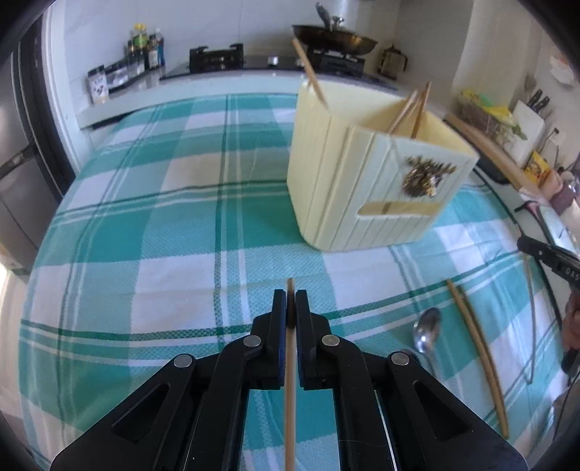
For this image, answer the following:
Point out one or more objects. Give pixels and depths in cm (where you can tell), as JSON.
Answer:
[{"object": "cream ribbed utensil holder", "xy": [363, 181], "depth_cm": 14.5}, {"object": "wooden chopstick", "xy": [290, 380]}]

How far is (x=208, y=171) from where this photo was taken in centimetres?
27.1

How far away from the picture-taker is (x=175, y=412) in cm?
3.8

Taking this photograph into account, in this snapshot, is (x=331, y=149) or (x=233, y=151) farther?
(x=233, y=151)

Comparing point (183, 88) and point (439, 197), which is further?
point (183, 88)

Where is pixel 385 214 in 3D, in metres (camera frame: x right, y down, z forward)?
(0.084, -0.022, 0.180)

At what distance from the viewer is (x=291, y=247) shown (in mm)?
212

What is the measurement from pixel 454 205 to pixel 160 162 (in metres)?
0.471

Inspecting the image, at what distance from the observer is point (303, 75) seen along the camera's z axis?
480 millimetres

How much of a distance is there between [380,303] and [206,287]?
0.154 metres

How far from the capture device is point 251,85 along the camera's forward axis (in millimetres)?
447

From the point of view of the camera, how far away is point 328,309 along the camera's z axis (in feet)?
0.585

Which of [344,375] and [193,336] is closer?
[344,375]

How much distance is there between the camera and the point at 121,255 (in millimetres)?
182

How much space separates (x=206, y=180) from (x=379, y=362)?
0.864 ft

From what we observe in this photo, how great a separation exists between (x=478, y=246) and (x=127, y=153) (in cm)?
58.8

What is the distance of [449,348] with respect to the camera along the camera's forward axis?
15.7 centimetres

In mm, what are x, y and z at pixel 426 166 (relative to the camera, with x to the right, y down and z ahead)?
(103, -55, 136)
